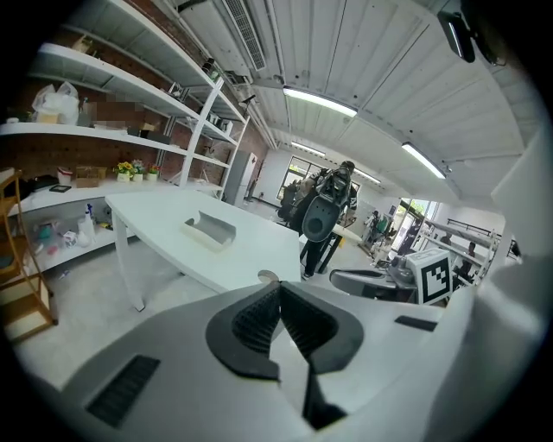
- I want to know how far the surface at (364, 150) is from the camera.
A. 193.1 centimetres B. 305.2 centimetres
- B
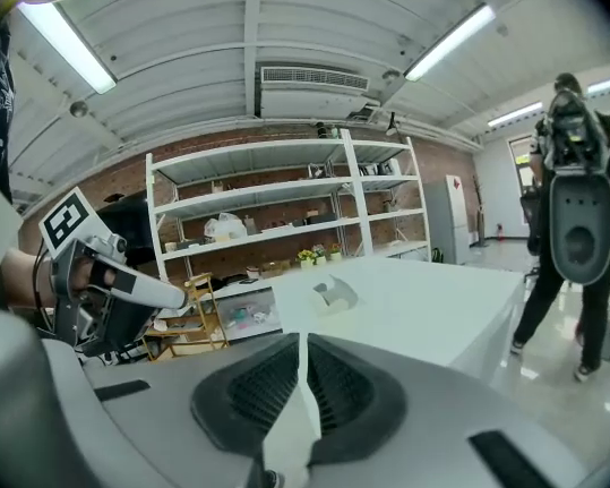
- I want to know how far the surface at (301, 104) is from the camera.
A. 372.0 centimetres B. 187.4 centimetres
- B
